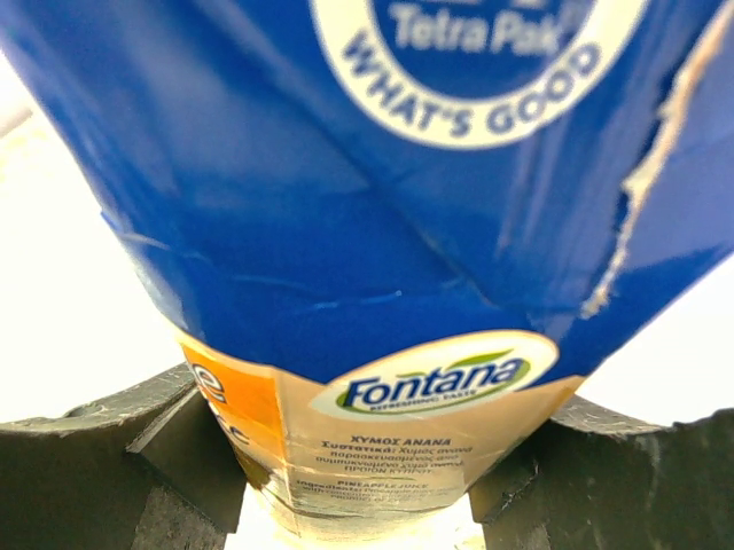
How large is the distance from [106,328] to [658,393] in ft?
2.251

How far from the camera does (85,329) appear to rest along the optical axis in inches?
25.74

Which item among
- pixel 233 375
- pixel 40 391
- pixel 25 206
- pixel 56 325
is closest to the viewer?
pixel 233 375

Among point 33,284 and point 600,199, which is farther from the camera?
point 33,284

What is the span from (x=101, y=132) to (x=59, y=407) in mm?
703

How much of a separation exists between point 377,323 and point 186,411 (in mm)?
41

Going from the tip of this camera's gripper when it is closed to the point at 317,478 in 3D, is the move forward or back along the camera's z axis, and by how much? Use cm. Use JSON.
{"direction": "back", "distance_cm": 6.6}

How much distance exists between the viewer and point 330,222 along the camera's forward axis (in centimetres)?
4.6

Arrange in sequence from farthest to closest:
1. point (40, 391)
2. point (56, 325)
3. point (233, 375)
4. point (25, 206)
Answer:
point (25, 206)
point (56, 325)
point (40, 391)
point (233, 375)

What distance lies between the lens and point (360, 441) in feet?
0.229

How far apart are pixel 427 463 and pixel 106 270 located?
2.518 feet

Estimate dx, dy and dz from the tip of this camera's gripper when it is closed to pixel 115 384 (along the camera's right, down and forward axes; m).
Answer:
(-0.351, 0.135, 0.463)

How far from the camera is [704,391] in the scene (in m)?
0.290

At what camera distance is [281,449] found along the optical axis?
0.077m

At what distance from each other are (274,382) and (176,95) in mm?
38

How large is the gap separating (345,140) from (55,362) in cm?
74.9

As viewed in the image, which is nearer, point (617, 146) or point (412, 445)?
point (617, 146)

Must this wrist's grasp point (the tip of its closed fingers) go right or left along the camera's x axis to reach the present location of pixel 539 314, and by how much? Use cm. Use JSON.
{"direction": "right", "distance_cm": 2.4}

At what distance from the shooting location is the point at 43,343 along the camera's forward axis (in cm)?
63.9

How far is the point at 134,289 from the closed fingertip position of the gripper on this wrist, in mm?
658

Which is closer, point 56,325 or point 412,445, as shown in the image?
point 412,445

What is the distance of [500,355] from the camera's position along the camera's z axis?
5.6 cm

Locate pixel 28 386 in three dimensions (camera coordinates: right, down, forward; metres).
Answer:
(-0.472, 0.155, 0.606)

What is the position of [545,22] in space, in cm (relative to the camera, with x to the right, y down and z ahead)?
(1.4, -2.1, 3.7)

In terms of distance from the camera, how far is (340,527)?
0.352 ft

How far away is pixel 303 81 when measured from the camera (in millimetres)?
38

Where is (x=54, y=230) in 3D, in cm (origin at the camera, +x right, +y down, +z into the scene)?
(-53.6, -7.0, 74.4)
